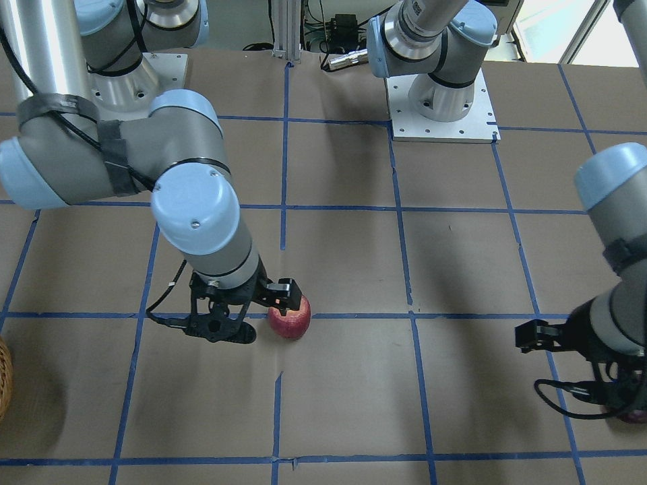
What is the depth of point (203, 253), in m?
0.46
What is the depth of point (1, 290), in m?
0.85
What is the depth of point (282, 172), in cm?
101.2
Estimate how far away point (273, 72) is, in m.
1.16
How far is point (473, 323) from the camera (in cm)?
86.4
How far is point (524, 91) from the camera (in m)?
1.17
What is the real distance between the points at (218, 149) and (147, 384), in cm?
47.5
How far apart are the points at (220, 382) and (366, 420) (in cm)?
25.1
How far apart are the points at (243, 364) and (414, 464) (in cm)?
31.9
